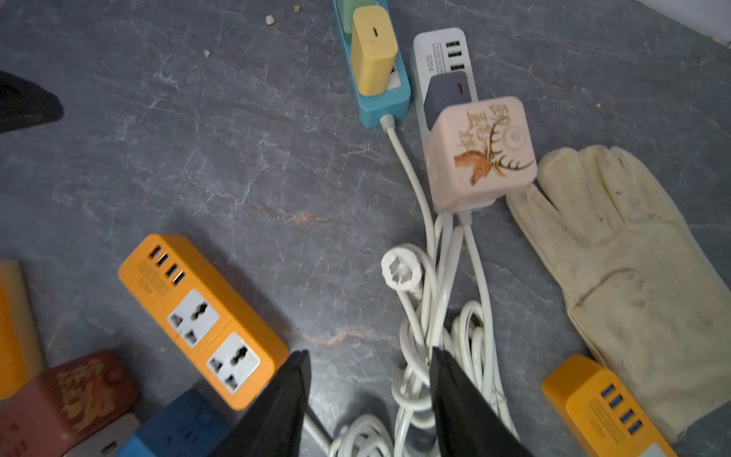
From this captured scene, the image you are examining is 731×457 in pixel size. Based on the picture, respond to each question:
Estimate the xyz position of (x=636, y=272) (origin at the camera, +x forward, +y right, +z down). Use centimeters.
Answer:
(23.3, 24.7, 4.1)

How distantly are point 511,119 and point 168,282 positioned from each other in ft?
0.943

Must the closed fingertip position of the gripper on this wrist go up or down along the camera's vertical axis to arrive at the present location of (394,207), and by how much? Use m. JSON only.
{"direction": "up", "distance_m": 0.066}

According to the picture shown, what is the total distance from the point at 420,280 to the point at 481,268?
0.056 meters

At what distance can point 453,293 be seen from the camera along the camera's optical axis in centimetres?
24.1

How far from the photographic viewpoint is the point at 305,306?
0.794 ft

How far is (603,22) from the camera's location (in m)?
0.265

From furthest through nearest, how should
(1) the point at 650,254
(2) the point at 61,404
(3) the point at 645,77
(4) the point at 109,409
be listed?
(3) the point at 645,77, (1) the point at 650,254, (4) the point at 109,409, (2) the point at 61,404

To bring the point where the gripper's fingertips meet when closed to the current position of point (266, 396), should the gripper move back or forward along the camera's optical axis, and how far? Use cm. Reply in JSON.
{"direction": "back", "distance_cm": 2.1}

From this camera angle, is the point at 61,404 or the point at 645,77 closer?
the point at 61,404

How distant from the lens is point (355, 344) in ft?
0.780

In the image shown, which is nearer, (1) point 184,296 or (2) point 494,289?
(1) point 184,296

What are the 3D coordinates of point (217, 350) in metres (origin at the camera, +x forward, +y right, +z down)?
(0.211, -0.122, 0.097)

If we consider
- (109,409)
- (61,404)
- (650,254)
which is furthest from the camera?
(650,254)

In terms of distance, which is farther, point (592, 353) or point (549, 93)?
point (549, 93)

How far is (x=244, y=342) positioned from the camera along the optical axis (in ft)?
0.690

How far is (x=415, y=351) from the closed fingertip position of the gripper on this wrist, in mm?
130

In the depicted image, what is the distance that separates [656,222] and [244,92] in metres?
0.412

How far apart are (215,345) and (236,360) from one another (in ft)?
0.067

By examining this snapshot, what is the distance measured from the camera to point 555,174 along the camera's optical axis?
241 millimetres

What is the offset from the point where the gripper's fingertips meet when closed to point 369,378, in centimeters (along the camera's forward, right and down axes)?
(14.0, 0.3, 8.1)

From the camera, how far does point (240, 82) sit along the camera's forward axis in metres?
0.266

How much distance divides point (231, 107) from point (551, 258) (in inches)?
13.37

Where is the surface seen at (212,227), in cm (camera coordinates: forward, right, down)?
(25.1, -15.0, 0.3)

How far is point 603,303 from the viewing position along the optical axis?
0.229 meters

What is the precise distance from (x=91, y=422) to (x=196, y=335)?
0.314 ft

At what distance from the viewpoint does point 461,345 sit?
219 mm
